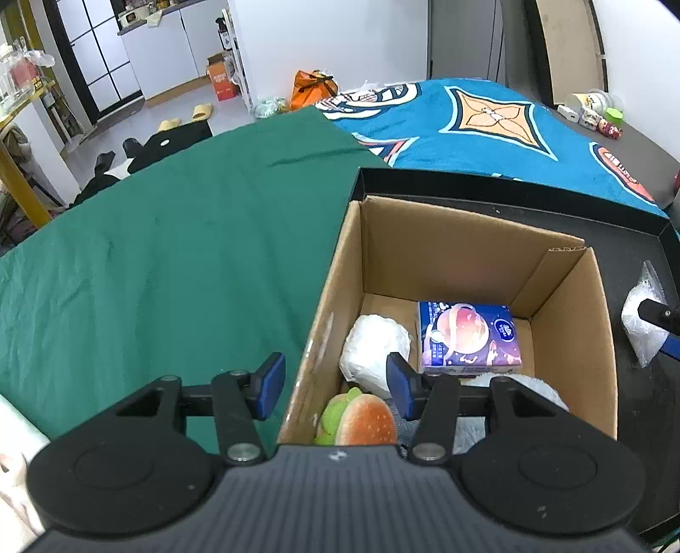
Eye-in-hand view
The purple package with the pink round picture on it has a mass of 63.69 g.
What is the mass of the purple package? The purple package has a mass of 63.69 g.
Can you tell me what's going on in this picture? A black gripper with blue fingertips is held over a cardboard box containing a purple package, a white wrapped item and soft-looking things, with green and blue patterned cloths around it and a room behind.
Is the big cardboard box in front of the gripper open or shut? Open
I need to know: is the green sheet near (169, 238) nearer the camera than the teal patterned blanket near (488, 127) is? Yes.
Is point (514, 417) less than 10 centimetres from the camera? Yes.
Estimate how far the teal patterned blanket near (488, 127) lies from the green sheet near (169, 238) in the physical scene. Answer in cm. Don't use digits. Forty-four centimetres.
